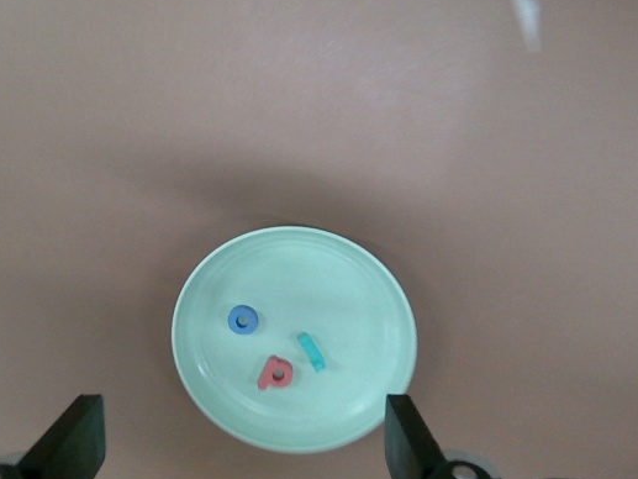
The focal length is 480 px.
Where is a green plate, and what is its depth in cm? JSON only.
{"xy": [306, 279], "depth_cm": 40.0}
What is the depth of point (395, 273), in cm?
39.8
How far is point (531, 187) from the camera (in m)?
0.373
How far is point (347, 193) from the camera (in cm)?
38.7
